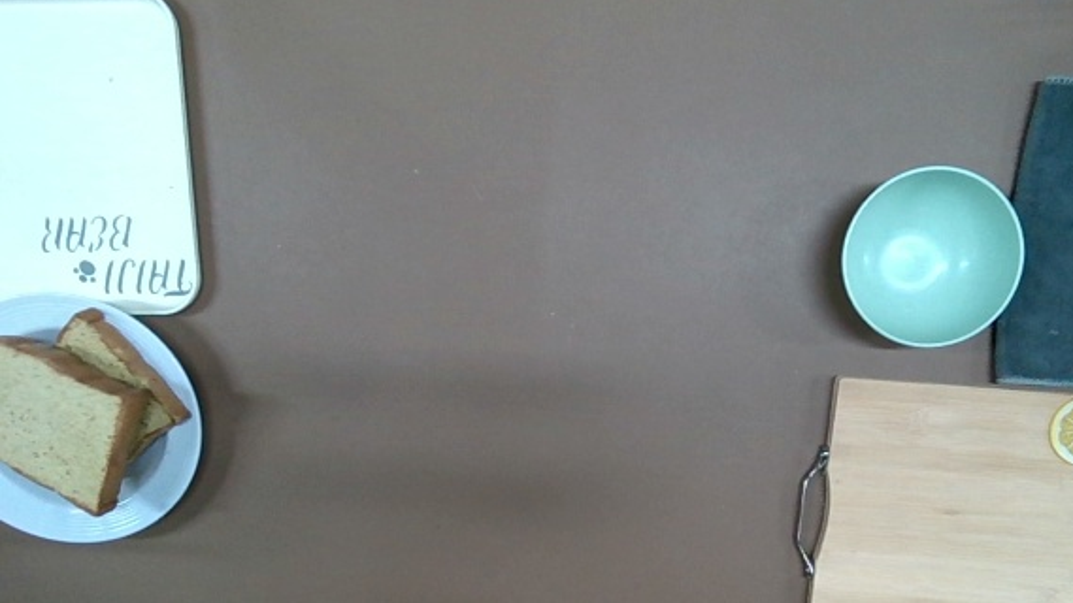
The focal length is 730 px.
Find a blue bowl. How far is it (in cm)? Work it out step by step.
Position in the image: (932, 249)
Edges: (843, 256), (1023, 256)
Size in pixels = 1023 − 843 = 180 px
True size ≈ 12.9 cm
Distance = focal length × true size / size in pixels = 730 × 12.9 / 180 = 52.3 cm
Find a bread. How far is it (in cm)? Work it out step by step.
Position in the image: (68, 419)
Edges: (30, 477), (86, 364)
Size in pixels = √((86 − 30)² + (477 − 364)²) = 126 px
True size ≈ 10.2 cm
Distance = focal length × true size / size in pixels = 730 × 10.2 / 126 = 59.1 cm
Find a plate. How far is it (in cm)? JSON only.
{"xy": [161, 472], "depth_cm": 63.0}
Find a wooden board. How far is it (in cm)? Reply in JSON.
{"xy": [966, 545], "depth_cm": 61.4}
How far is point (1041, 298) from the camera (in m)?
0.588
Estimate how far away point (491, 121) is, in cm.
59.7
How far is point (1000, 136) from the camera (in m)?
0.575
